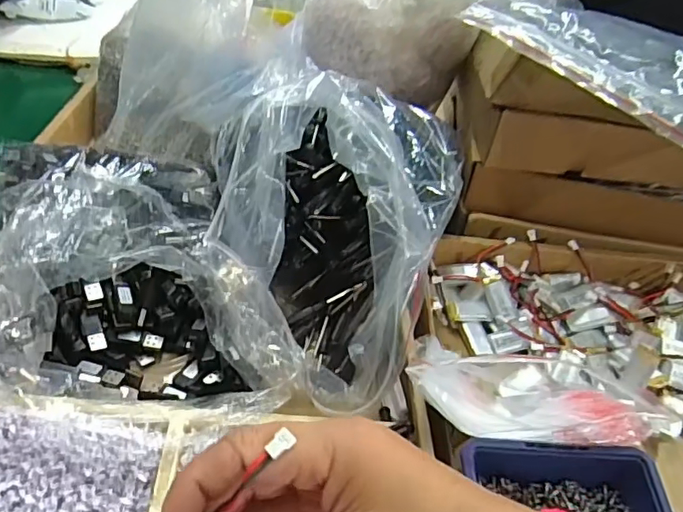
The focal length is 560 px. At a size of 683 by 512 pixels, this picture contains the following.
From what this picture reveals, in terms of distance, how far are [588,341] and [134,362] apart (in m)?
0.390

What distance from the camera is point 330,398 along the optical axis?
432 millimetres

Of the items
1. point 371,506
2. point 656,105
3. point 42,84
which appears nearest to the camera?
point 371,506

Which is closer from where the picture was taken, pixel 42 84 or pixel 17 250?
pixel 17 250

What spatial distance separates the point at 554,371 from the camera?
46.7 centimetres

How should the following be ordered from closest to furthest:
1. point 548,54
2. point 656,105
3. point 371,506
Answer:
point 371,506, point 656,105, point 548,54

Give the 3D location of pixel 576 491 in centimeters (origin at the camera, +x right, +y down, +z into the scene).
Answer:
(14.9, 15.1, 36.5)

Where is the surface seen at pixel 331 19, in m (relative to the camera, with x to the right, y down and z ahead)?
(-0.012, -0.245, 0.585)

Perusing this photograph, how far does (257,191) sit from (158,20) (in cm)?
25.4

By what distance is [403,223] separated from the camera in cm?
43.7

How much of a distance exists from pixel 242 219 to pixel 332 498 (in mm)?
269

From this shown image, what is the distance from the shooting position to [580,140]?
0.517m

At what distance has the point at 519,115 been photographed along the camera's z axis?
50.4 cm

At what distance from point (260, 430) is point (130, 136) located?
0.469 m

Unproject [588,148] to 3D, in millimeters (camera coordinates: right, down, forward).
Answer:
(222, -97, 523)

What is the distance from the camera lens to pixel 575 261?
534 millimetres

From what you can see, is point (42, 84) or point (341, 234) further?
point (42, 84)

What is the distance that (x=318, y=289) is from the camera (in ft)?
1.609

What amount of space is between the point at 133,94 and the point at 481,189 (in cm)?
36.2

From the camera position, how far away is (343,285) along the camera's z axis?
1.596ft

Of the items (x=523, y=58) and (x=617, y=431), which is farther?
(x=523, y=58)

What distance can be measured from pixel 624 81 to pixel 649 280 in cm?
20.5

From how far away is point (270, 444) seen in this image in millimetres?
182
